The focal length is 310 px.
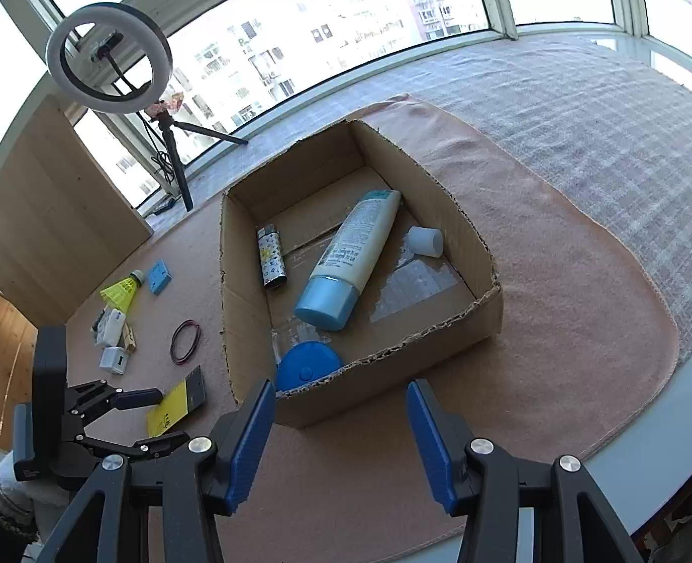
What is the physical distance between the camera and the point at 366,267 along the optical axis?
8.92 inches

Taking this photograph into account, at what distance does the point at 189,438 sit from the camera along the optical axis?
23.3cm

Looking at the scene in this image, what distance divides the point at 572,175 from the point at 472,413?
0.250 m

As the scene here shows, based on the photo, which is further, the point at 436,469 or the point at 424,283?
the point at 424,283

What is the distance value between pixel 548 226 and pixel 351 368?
0.663 feet

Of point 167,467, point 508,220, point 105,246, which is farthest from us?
point 105,246

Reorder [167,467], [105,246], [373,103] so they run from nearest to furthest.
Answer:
[167,467] → [373,103] → [105,246]

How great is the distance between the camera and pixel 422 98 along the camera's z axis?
1.390 ft

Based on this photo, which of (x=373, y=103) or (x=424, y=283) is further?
(x=373, y=103)

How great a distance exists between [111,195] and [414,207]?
0.566m

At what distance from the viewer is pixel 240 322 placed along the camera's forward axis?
0.220m

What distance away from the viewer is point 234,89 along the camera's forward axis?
1.809ft

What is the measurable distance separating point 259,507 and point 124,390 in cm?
26.7

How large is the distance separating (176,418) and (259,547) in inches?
5.91

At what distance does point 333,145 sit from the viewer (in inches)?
12.71

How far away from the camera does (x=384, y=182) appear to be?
310mm

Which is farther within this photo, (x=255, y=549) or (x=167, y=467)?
(x=255, y=549)

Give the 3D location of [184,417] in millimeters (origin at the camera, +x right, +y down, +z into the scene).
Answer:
(-157, 129, 250)

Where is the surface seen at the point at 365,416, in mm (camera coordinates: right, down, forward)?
(13, 90, 193)

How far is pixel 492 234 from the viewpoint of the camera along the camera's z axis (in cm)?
23.5

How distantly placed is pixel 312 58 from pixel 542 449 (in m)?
0.739

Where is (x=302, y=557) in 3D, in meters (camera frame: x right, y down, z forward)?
(-0.029, 0.184, 0.145)

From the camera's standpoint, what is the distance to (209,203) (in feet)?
1.574
